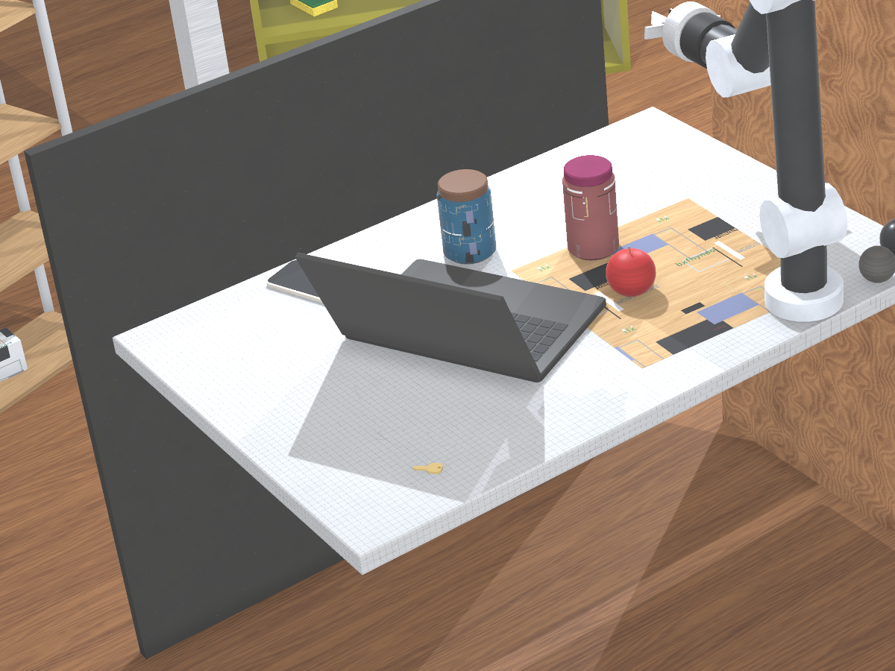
- What's the camera depth reading for the ball at (877, 264)? In metres, please.
= 2.90
- Tell me how far into the scene the jar at (590, 207) sits, measured from the camera. In metres, please.
= 3.00
- Check whether the distance from the camera to the laptop at (455, 314) exceeds 5.1 m.
= No
- Let me know the depth of pixel (441, 271). In metres, please.
= 3.05
- Distance of pixel (548, 302) from camera < 6.2 m?
= Yes
- How far apart, point to point, are the laptop at (455, 314) and the ball at (877, 264)? In metres, please.
= 0.59
- Could you estimate how far the key at (430, 468) is from the camera? In metres, please.
= 2.68
